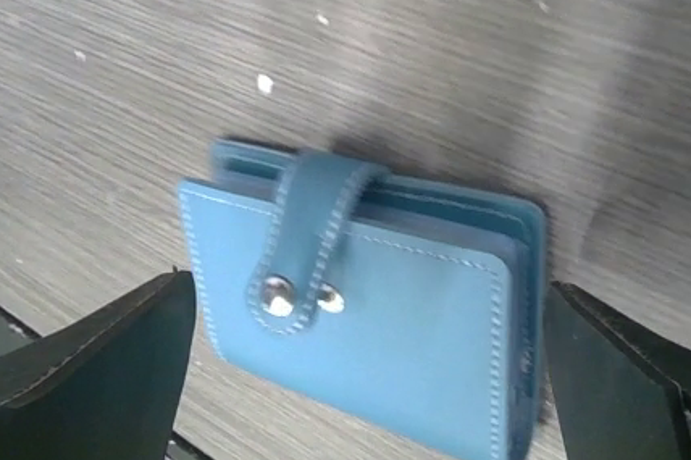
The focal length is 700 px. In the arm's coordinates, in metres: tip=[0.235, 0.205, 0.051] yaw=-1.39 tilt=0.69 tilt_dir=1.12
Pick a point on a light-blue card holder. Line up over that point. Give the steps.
Light-blue card holder: pixel (368, 270)
Where the gripper would land: (402, 256)
Offset right in the picture ≈ -0.009 m
Offset up in the picture ≈ -0.007 m
Picture right, in the arm's axes = (cos(yaw), sin(yaw)) = (cos(-1.39), sin(-1.39)) = (0.180, -0.984)
Picture up, in the arm's axes = (-sin(yaw), cos(yaw)) = (0.984, 0.180)
Move = offset right * picture right + offset up * picture up = -0.009 * (0.180, -0.984) + (-0.007) * (0.984, 0.180) = (-0.009, 0.008) m
Target = tip + move = (0.235, 0.205) + (-0.009, 0.008) = (0.226, 0.213) m
Distance to move = sqrt((-0.009)^2 + 0.008^2) = 0.012 m
Lined up already (within 0.02 m)? 0.012 < 0.02, so yes
